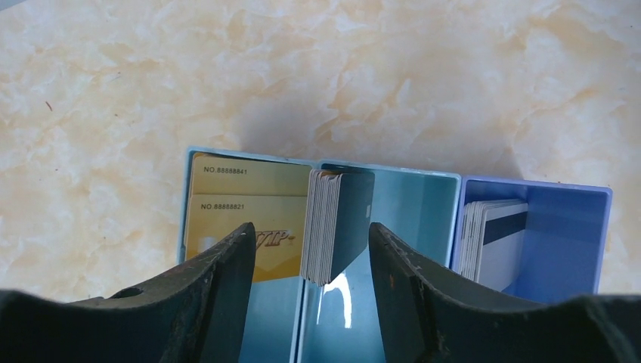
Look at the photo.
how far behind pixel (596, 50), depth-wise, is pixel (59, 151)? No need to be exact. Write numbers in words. Forty millimetres.
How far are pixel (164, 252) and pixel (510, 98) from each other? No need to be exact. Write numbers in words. Two hundred eighty-seven millimetres.
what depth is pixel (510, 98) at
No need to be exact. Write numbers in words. Two hundred thirty-one millimetres.
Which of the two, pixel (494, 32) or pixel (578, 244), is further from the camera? Pixel (494, 32).
